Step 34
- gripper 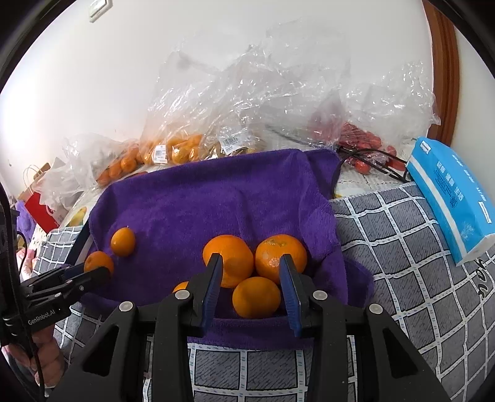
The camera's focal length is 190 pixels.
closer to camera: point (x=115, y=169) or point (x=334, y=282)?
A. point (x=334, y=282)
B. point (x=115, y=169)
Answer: A
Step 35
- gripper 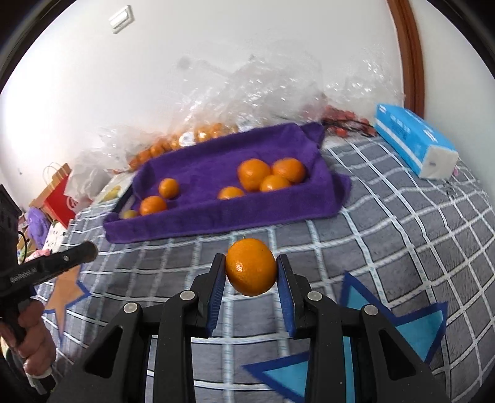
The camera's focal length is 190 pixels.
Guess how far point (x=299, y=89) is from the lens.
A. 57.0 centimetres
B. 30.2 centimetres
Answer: B
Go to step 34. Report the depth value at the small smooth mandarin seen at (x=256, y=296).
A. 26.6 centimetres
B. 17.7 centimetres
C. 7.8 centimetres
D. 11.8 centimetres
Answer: D
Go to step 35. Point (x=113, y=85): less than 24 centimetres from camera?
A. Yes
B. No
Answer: B
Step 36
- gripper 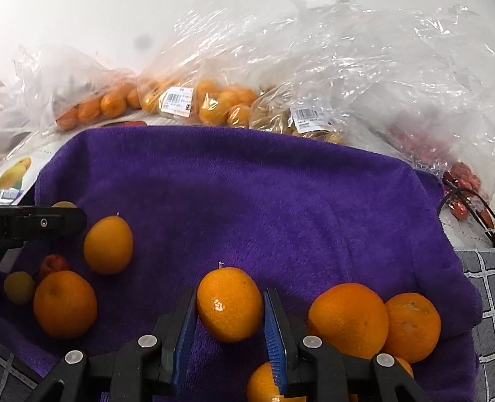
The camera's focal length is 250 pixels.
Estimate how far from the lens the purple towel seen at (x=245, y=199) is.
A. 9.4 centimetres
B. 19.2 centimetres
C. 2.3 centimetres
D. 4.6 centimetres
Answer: B
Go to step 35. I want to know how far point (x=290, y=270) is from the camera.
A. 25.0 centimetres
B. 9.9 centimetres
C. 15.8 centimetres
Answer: B
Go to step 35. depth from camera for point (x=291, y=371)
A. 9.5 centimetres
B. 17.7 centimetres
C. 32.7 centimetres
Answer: A
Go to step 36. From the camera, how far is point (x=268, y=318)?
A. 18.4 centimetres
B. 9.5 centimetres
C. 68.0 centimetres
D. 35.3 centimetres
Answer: B
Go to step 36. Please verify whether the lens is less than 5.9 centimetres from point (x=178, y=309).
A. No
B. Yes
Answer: A
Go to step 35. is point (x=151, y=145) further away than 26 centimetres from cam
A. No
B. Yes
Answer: B
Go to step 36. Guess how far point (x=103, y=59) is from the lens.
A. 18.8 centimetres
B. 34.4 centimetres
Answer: B
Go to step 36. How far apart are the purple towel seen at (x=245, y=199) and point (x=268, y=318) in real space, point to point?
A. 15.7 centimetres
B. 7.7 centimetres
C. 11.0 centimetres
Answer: C
